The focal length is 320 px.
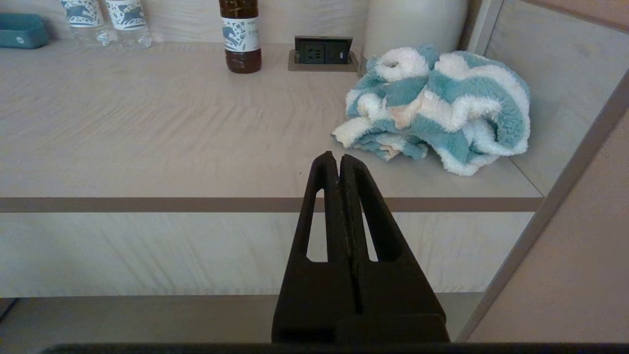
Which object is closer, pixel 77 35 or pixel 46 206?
pixel 46 206

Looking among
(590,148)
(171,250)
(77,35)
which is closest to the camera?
(590,148)

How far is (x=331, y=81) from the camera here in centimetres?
54.1

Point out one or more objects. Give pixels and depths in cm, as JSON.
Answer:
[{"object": "wood-grain tabletop", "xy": [172, 128], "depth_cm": 41.3}]

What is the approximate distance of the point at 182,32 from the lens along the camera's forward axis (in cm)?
68.7

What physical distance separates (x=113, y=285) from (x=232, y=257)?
0.154 metres

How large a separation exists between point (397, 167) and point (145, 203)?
0.853 feet

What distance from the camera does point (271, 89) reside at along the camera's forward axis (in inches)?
20.15

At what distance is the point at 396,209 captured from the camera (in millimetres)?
310

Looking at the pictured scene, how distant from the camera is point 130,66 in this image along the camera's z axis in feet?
1.885

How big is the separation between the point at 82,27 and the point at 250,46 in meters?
0.377

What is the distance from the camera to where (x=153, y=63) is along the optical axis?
0.587 metres

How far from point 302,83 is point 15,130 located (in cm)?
39.1

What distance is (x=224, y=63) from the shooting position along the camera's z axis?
0.595 meters

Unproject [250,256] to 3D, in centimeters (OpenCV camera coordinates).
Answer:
(-7.3, 8.6, 35.4)

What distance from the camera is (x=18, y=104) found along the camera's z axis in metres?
0.440

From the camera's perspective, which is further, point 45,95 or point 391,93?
point 45,95

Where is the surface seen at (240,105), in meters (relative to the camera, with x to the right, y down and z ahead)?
(-0.111, -0.108, 0.466)
